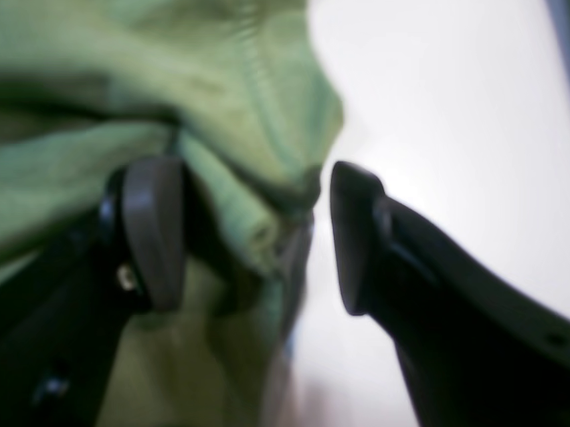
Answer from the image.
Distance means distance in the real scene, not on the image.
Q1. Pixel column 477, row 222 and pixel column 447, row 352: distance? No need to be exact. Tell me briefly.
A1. Close to 8 cm.

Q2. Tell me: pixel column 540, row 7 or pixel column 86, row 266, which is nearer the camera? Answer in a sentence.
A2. The closer one is pixel column 86, row 266.

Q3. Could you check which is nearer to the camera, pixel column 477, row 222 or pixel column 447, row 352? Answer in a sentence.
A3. That's pixel column 447, row 352.

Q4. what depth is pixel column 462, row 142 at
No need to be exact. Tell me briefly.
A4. Approximately 14 cm.

